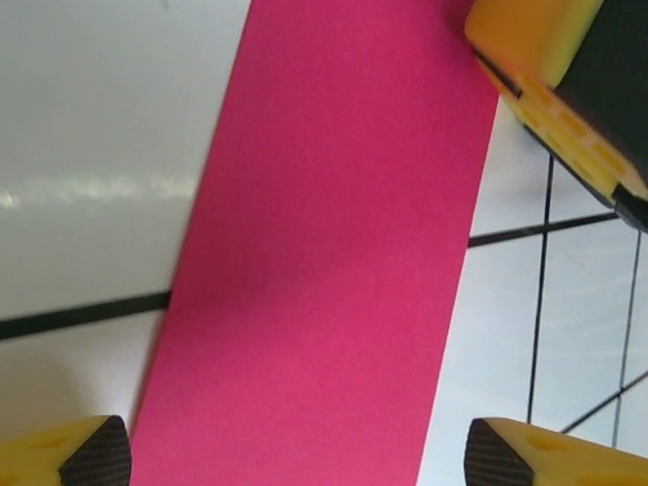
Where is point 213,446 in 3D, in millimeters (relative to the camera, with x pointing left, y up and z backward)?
(26, -47, -115)

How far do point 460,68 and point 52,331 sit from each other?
131mm

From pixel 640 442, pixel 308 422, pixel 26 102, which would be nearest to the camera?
pixel 26 102

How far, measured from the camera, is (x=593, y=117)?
11.1 centimetres

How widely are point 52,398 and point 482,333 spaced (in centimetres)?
14.2

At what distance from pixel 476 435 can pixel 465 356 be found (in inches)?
3.59

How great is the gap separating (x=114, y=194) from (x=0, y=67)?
0.027 m

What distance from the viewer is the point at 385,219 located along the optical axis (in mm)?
143

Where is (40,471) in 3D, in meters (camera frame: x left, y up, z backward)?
(0.039, -0.032, -0.067)

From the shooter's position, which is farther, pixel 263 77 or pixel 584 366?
pixel 584 366

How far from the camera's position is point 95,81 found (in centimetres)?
8.9

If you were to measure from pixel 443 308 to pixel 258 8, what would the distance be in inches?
4.17

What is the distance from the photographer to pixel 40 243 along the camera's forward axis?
0.283ft

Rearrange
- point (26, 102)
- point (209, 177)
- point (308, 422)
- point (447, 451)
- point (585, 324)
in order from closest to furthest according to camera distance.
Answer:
1. point (26, 102)
2. point (209, 177)
3. point (308, 422)
4. point (447, 451)
5. point (585, 324)

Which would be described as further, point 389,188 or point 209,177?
point 389,188

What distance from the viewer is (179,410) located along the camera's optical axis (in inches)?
4.26

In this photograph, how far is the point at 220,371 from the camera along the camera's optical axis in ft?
0.374

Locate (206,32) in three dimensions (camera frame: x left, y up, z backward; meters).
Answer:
(0.024, 0.042, -0.102)

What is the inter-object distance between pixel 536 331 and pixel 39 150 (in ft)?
0.631

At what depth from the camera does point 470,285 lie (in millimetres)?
176

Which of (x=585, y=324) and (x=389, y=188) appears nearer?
(x=389, y=188)

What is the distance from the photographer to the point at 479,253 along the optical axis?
177mm

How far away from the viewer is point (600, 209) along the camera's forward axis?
0.771 feet
